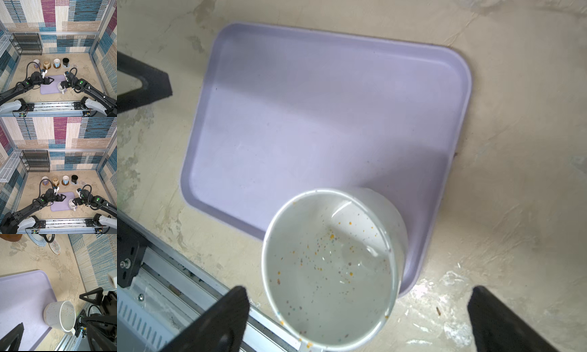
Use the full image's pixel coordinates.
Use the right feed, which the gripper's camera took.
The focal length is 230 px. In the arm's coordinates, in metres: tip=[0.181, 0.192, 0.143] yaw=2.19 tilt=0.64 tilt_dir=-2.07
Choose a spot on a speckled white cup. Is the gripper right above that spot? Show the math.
Speckled white cup: pixel (329, 270)
Going straight down, the gripper lands at: (398, 242)
Error right in the picture ≈ -0.060 m
Error up in the picture ≈ -0.022 m
Picture right, in the arm's axes = (cos(yaw), sin(yaw)) = (cos(2.19), sin(2.19)) = (-0.580, 0.814)
Picture up, in the arm's axes = (-sin(yaw), cos(yaw)) = (-0.814, -0.580)
Move = error right * picture right + error up * picture up = -0.060 * (-0.580, 0.814) + (-0.022) * (-0.814, -0.580) = (0.053, -0.036) m
Goal = tip + move = (0.181, 0.192) + (0.053, -0.036) = (0.234, 0.156) m
Length of the move = sqrt(0.053^2 + (-0.036)^2) = 0.064 m
Lined up (within 0.02 m)? 0.064 >= 0.02, so no
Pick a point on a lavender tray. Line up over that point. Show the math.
Lavender tray: pixel (319, 114)
Going straight down, the gripper lands at: (398, 242)
Error right in the picture ≈ -0.083 m
Error up in the picture ≈ 0.125 m
Picture right, in the arm's axes = (cos(yaw), sin(yaw)) = (cos(2.19), sin(2.19)) = (-0.580, 0.814)
Picture up, in the arm's axes = (-sin(yaw), cos(yaw)) = (-0.814, -0.580)
Move = error right * picture right + error up * picture up = -0.083 * (-0.580, 0.814) + 0.125 * (-0.814, -0.580) = (-0.054, -0.140) m
Goal = tip + move = (0.181, 0.192) + (-0.054, -0.140) = (0.127, 0.052) m
Length of the move = sqrt((-0.054)^2 + (-0.140)^2) = 0.150 m
Lined up already (within 0.02 m)? 0.150 >= 0.02, so no
